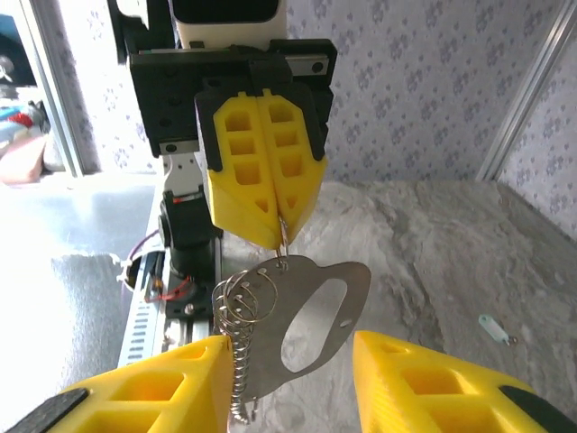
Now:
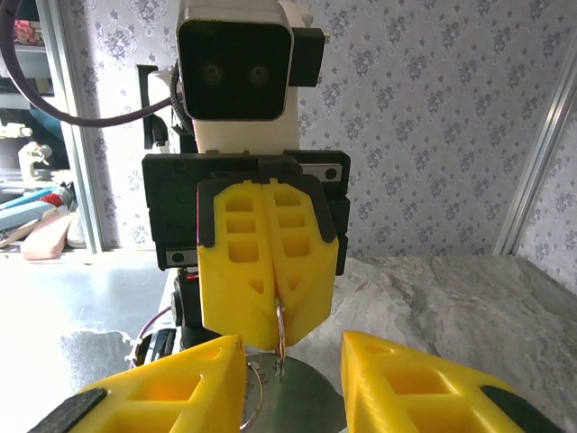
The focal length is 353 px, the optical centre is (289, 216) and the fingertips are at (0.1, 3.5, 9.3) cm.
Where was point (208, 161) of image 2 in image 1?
[198, 65]
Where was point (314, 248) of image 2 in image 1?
[306, 167]
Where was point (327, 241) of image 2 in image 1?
[317, 159]
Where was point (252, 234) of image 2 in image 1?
[253, 155]
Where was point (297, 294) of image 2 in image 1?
[295, 211]
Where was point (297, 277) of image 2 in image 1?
[294, 195]
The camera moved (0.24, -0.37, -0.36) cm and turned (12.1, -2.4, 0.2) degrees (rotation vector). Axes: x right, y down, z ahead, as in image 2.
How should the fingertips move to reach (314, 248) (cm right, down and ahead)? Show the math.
Same point in image 1: (306, 167)
Lens distortion: small
Without the rotation = (306, 167) rotated by (-12.1, 2.4, -0.2) degrees = (321, 242)
Disparity in x = 321 - 314 = 7 px, too small to triangulate
Depth by eye ≈ 12.5 cm
Right of the camera = (x - centre x) · depth / focal length = (314 - 289) · 12.5 / 353 = 0.9 cm
Down from the camera = (y - centre y) · depth / focal length = (248 - 216) · 12.5 / 353 = 1.1 cm
Offset = (right, down, depth) - fingertips = (0.9, 1.1, 12.5) - (0.1, 3.5, 9.3) = (0.8, -2.4, 3.2) cm
Between the fingers? no
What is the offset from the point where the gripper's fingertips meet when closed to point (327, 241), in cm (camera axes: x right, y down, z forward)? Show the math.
Same point in image 1: (317, 159)
Lens distortion: small
Without the rotation = (317, 159) rotated by (-12.1, 2.4, -0.2) degrees = (332, 234)
Disparity in y = 234 - 241 = -7 px, too small to triangulate
Depth by eye ≈ 12.8 cm
Right of the camera = (x - centre x) · depth / focal length = (327 - 289) · 12.8 / 353 = 1.4 cm
Down from the camera = (y - centre y) · depth / focal length = (241 - 216) · 12.8 / 353 = 0.9 cm
Offset = (right, down, depth) - fingertips = (1.4, 0.9, 12.8) - (0.1, 3.5, 9.3) = (1.3, -2.6, 3.5) cm
Between the fingers? no
